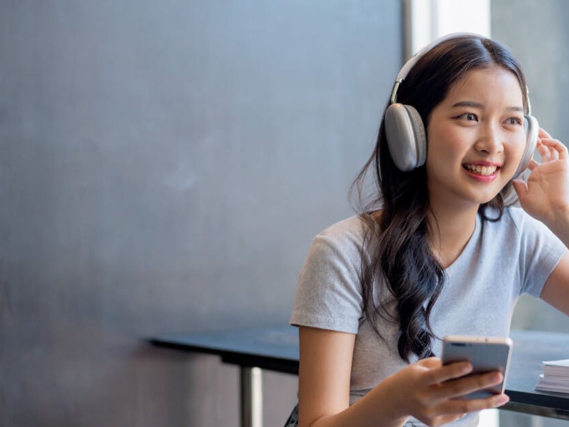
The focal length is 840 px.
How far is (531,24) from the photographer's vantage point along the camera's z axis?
2607 millimetres

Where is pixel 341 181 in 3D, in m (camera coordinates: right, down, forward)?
(0.18, -0.10, 2.65)

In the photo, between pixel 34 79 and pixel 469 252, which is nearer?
pixel 469 252

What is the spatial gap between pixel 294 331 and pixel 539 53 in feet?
3.84

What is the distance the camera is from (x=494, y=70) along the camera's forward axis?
1.19m

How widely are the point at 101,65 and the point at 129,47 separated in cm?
9

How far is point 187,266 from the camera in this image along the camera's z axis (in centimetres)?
234

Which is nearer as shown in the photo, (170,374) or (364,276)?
(364,276)

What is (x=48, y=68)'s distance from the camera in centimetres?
214

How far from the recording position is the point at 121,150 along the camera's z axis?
2234 millimetres

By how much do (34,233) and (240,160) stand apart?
0.61m

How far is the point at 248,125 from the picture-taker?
2446mm

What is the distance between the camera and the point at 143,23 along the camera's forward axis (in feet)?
7.50

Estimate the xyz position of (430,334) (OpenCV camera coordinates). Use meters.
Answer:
(0.21, 0.18, 1.21)

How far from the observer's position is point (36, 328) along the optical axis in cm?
211

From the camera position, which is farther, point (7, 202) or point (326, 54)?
point (326, 54)

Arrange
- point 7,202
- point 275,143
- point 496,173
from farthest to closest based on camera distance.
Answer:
point 275,143 > point 7,202 > point 496,173

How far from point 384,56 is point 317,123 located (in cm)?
37

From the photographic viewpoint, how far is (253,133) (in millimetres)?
2455

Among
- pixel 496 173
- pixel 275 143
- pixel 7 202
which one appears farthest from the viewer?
pixel 275 143

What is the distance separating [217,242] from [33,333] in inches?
21.9

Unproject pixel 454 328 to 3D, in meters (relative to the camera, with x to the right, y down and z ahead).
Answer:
(0.25, 0.17, 1.24)

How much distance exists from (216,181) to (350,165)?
1.62ft
